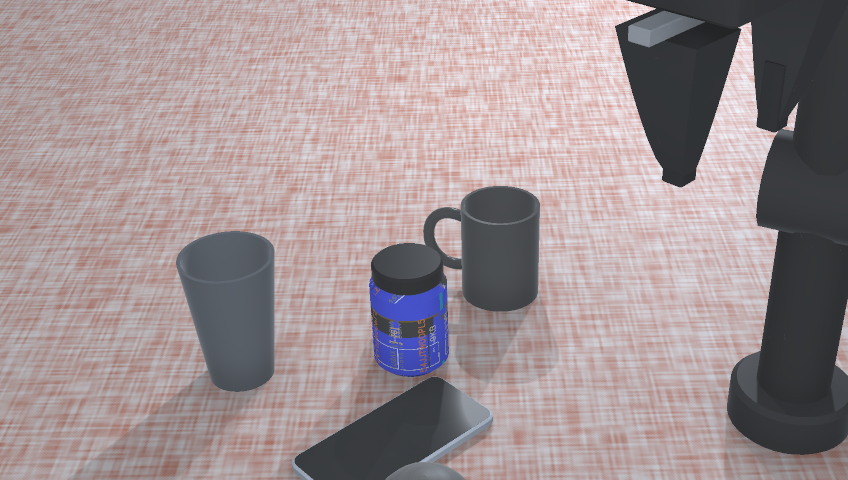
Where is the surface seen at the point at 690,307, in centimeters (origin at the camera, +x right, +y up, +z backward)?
(22.9, -5.8, -98.0)

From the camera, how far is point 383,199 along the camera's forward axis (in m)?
1.160

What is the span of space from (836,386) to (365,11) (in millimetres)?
986

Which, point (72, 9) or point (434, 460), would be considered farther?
point (72, 9)

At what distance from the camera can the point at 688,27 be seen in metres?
0.394

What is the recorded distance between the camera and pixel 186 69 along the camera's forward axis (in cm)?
146.9

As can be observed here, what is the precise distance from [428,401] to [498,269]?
14.6 centimetres

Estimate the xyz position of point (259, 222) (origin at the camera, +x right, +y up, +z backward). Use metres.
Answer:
(-0.163, 0.017, -1.129)

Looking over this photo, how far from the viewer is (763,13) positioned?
385 mm

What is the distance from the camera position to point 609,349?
0.934m

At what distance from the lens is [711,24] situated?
399mm

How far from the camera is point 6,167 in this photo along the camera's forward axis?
1250mm

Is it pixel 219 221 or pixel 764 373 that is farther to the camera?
pixel 219 221

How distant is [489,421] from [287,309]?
23.4cm

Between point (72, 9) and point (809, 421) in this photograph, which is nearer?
point (809, 421)

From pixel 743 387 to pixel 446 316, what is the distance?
0.231m

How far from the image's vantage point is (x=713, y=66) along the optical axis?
0.394 metres
